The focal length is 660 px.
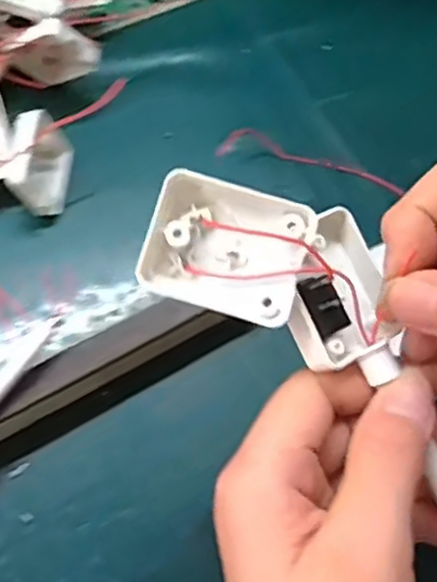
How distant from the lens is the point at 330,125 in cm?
41.2

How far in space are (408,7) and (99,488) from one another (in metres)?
0.376

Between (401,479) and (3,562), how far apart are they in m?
0.189

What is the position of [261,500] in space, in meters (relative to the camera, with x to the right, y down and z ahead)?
(0.012, 0.061, 0.194)

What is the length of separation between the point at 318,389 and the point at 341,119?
0.244m

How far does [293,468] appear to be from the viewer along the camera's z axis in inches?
7.90

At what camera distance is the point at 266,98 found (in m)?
0.418

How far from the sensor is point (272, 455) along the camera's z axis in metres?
0.202

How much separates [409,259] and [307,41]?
284 millimetres

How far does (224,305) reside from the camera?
0.202 metres

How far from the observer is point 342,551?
0.585ft

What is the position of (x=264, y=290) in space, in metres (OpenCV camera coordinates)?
(0.013, 0.000, 0.205)

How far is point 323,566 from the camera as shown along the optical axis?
17.9cm

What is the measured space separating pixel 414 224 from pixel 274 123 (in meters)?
0.220

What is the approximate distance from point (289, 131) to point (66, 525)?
256 millimetres

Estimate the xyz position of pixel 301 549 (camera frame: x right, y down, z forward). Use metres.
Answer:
(0.022, 0.071, 0.183)

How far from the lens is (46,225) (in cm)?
36.5

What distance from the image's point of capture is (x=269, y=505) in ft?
0.632
